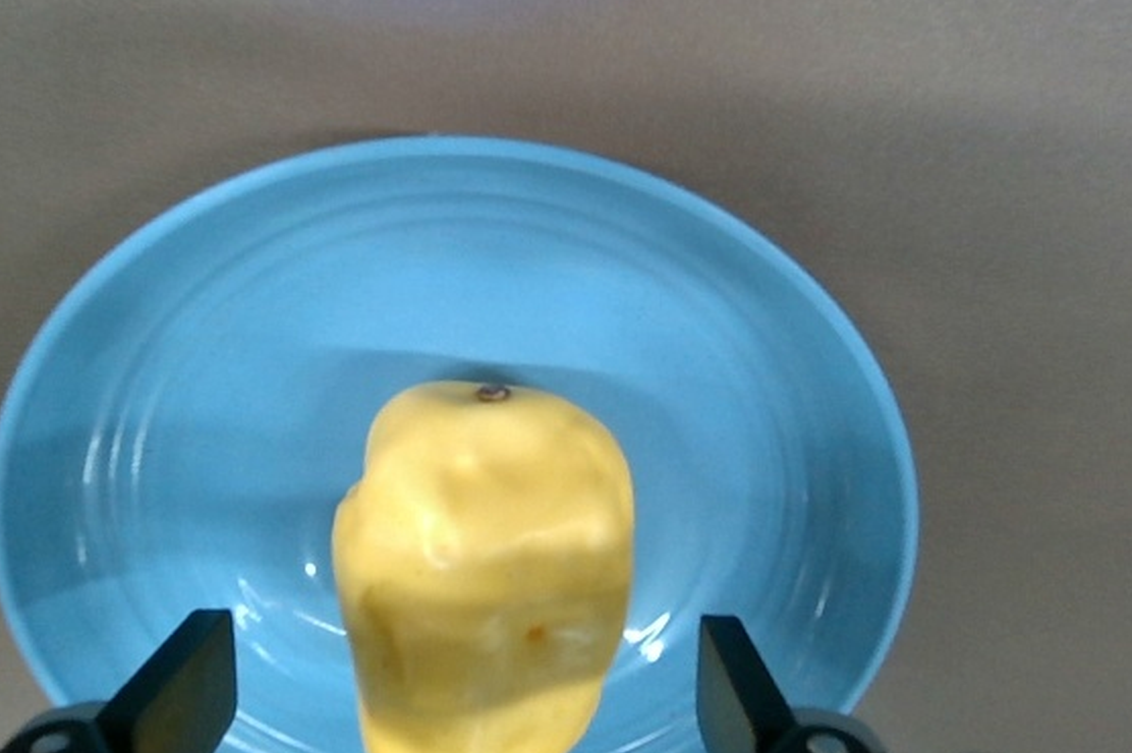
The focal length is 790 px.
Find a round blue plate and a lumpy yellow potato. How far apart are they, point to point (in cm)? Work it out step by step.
Round blue plate: pixel (137, 444), depth: about 16.9 cm
Lumpy yellow potato: pixel (485, 593), depth: about 13.4 cm
Offset in the image plane: about 8.0 cm
Depth offset = 16.9 - 13.4 = 3.5 cm
Straight-line distance = sqrt(offset in the image plane^2 + depth offset^2) = sqrt(8.0^2 + 3.5^2) = 8.7 cm
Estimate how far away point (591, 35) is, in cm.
14.9
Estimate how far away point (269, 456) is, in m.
0.176
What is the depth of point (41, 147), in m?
0.154
